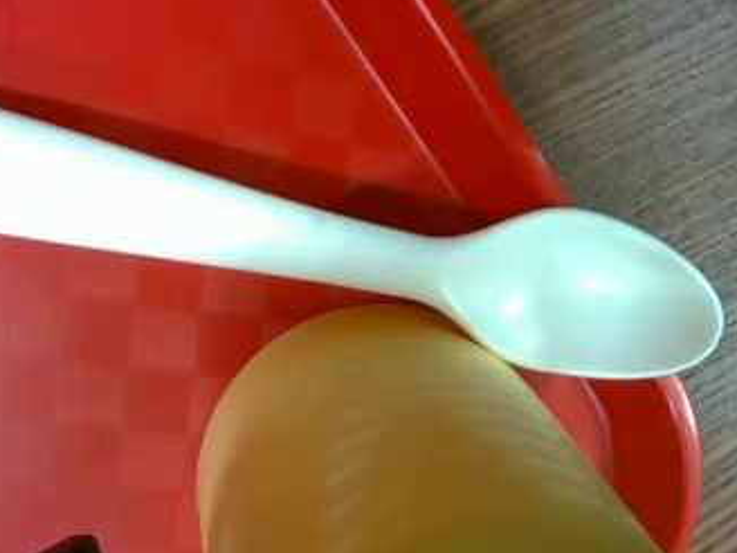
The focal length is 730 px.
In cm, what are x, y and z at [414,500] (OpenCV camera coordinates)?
(0.5, 2.6, 8.5)

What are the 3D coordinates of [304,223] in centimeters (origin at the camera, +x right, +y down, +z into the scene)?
(-1.1, -1.0, 13.7)

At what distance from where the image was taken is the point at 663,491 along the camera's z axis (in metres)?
0.157

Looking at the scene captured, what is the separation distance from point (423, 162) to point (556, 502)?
8.6cm

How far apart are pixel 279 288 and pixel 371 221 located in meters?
0.023

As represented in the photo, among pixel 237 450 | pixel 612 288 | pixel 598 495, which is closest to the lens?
pixel 598 495

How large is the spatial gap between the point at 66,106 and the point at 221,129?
2.7 cm

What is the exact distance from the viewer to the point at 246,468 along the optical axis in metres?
0.114

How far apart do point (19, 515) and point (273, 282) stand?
68 mm

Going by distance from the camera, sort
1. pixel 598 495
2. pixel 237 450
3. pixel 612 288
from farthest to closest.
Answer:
pixel 612 288
pixel 237 450
pixel 598 495

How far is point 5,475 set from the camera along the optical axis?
0.148m

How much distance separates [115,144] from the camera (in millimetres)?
143

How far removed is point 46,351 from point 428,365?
7.6 cm

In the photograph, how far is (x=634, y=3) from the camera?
0.512 feet

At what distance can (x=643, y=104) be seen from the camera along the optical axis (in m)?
0.159

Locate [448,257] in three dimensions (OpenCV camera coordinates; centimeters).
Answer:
(1.6, -0.4, 14.0)

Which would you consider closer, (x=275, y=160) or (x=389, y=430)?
(x=389, y=430)

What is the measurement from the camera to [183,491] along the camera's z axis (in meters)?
0.153

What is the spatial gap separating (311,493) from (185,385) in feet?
0.206

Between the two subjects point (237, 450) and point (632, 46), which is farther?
point (632, 46)

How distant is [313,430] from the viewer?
108mm

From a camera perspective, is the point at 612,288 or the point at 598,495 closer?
the point at 598,495

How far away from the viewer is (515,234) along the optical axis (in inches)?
5.51
